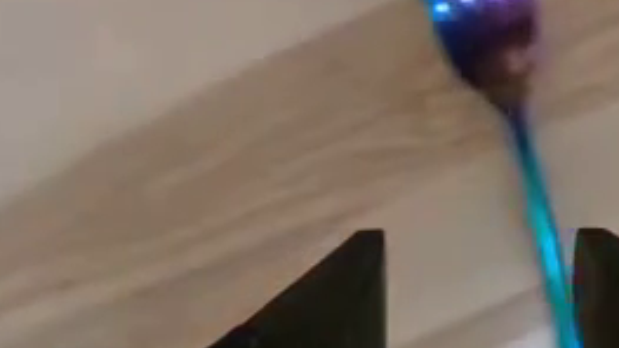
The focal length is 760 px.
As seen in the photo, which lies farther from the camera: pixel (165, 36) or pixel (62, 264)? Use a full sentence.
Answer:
Between pixel (165, 36) and pixel (62, 264), the more distant from the lens is pixel (62, 264).
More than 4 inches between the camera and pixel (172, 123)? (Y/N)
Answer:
Y.
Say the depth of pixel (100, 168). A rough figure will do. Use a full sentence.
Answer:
Judging by eye, pixel (100, 168) is 8 inches from the camera.
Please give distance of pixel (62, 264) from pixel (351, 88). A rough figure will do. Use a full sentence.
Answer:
Pixel (62, 264) and pixel (351, 88) are 4 inches apart.
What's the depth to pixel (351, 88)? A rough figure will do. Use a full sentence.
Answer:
From the lens, pixel (351, 88) is about 8 inches away.
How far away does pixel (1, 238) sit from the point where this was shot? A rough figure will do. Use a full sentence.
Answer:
Pixel (1, 238) appears at a camera distance of 9 inches.
